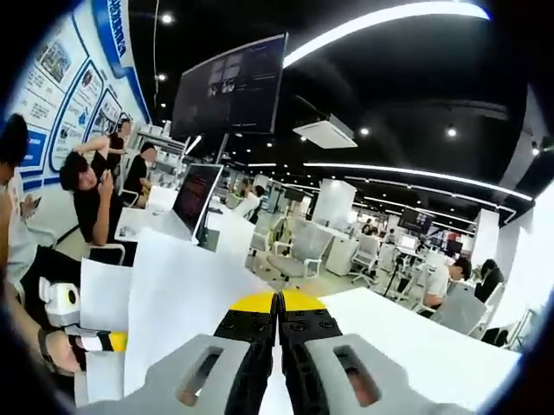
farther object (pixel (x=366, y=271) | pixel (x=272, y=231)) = pixel (x=366, y=271)
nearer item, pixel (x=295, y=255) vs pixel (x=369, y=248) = pixel (x=295, y=255)
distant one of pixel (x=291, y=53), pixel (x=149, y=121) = pixel (x=149, y=121)
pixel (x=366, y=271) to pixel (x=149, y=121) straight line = 6.84 m
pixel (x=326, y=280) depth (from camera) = 3.00 m
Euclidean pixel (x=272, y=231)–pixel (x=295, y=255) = 0.46 m
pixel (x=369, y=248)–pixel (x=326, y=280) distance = 1.07 m
